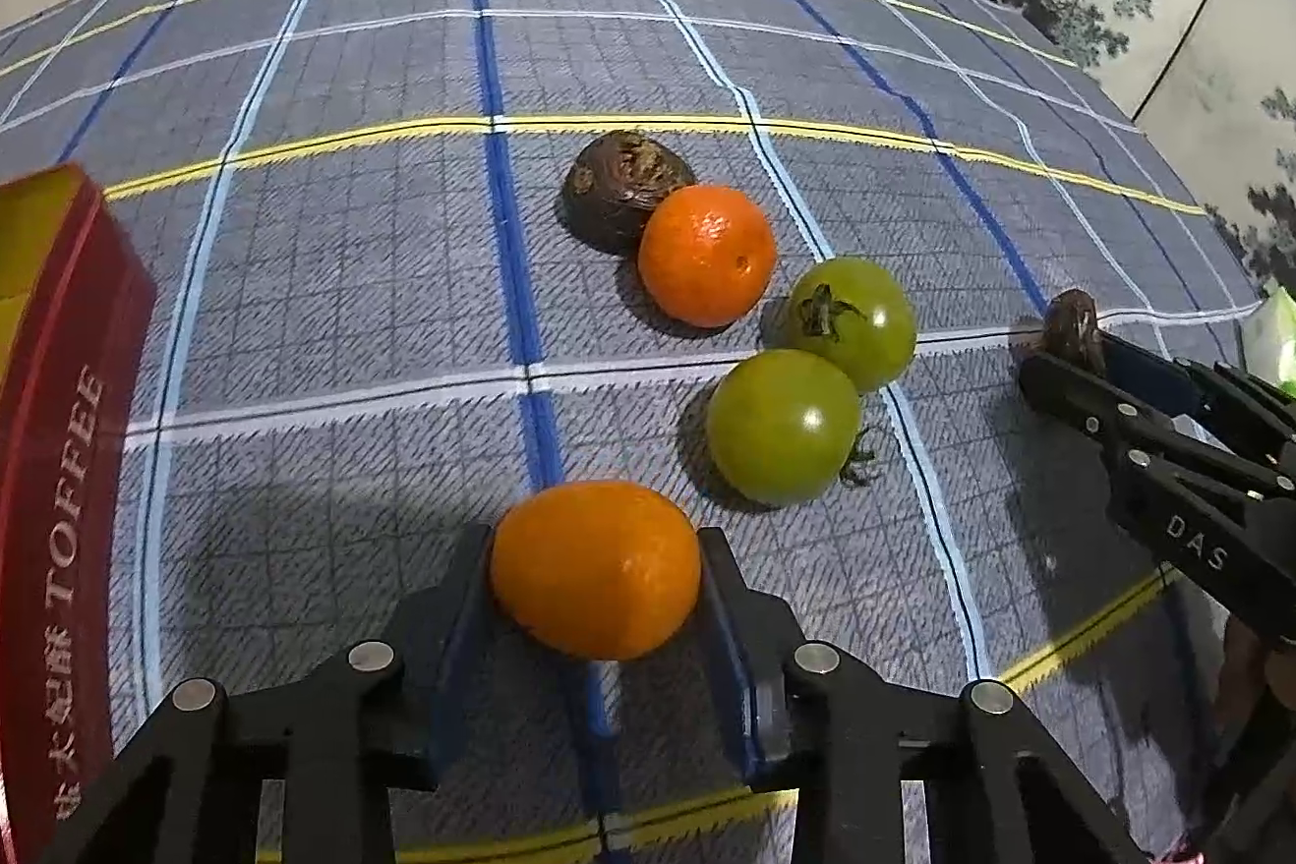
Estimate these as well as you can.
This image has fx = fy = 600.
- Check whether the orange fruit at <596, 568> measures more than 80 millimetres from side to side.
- Nope
